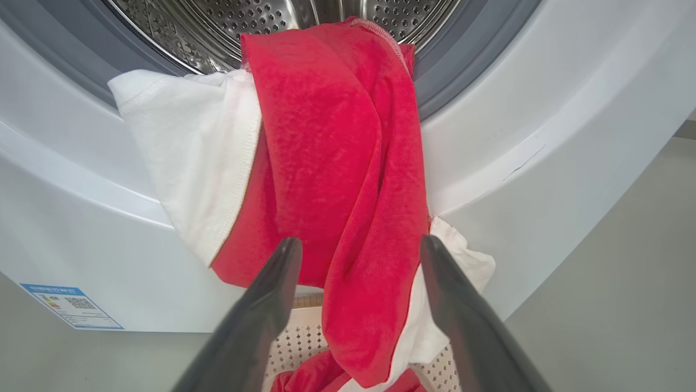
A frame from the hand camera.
Pixel (38, 209) appears at a camera distance of 0.234 m.
The hanging clothes @ (335, 165) has a depth from the camera of 0.196 m.
The distance between the lens and pixel (175, 112) is 0.182 m.
